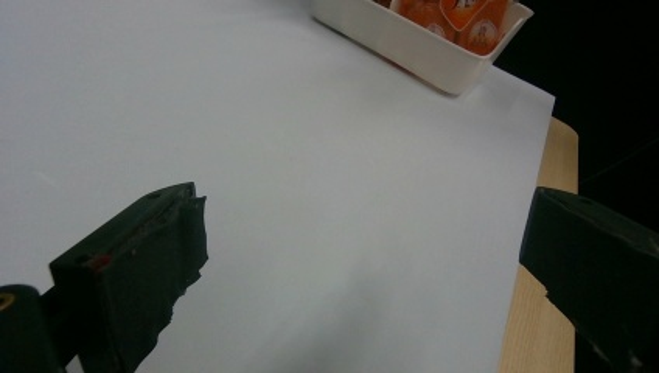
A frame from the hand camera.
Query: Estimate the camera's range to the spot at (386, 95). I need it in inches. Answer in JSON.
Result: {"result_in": 13.1}
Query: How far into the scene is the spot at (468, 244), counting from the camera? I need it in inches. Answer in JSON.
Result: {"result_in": 8.5}
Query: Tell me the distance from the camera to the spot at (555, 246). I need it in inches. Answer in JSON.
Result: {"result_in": 3.1}
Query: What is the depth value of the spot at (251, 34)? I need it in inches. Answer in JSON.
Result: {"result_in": 13.3}
